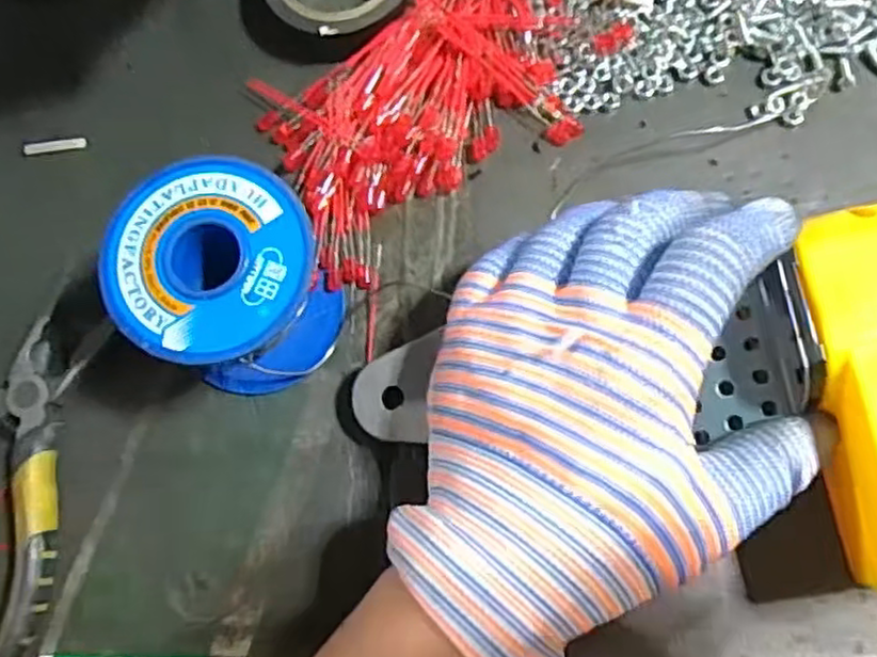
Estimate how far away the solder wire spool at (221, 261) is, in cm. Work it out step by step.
Edges: (100, 295), (344, 295)
Actual size ≈ 8.0 cm
Apparent size = 344 - 100 = 244 px
Focal length ≈ 750 px
Depth = focal length · actual size / apparent size = 750 · 8.0 / 244 = 24.6 cm
